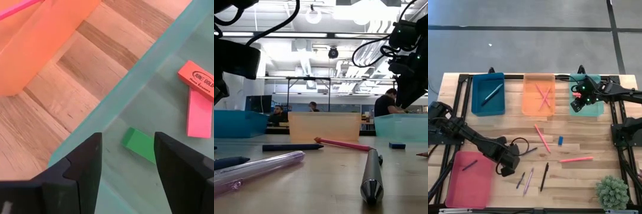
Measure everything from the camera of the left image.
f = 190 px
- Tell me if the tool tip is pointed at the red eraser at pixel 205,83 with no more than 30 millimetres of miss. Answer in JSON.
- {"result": false}
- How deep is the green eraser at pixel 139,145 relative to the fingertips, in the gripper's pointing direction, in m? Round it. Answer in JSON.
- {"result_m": 0.07}
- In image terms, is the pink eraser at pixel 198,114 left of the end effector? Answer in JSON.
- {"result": false}
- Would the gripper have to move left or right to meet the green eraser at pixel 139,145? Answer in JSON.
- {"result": "right"}
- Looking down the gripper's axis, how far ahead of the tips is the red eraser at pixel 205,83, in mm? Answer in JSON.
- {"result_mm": 83}
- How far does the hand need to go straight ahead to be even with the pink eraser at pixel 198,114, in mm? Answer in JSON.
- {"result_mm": 74}
